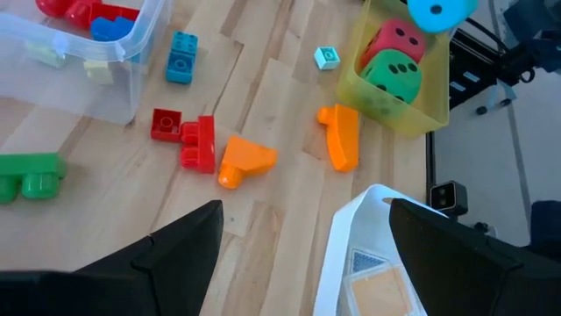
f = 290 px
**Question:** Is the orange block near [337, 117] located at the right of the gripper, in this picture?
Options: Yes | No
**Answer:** Yes

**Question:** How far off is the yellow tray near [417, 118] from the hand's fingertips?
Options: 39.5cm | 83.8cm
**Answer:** 39.5cm

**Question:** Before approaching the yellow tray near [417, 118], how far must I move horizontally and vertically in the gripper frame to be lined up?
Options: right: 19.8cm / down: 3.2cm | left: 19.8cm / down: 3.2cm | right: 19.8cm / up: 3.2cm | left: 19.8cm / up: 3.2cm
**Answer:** right: 19.8cm / down: 3.2cm

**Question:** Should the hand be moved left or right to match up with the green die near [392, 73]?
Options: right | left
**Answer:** right

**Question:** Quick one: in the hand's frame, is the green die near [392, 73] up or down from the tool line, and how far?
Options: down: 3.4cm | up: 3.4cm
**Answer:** up: 3.4cm

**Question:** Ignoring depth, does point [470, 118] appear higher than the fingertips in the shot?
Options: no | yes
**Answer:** yes

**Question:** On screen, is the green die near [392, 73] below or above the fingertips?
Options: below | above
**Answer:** above

